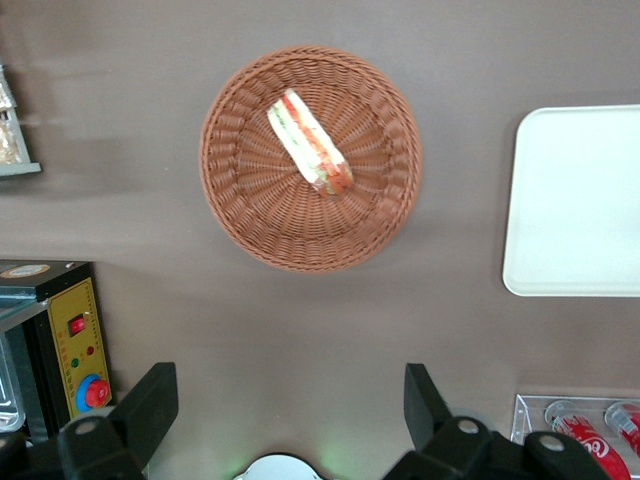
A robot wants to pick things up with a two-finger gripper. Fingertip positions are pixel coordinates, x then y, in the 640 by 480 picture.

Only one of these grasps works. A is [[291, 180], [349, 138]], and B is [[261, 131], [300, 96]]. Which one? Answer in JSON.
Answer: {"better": "A", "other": "off_balance"}

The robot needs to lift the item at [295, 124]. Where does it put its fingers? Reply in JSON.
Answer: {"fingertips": [[286, 161], [331, 124]]}

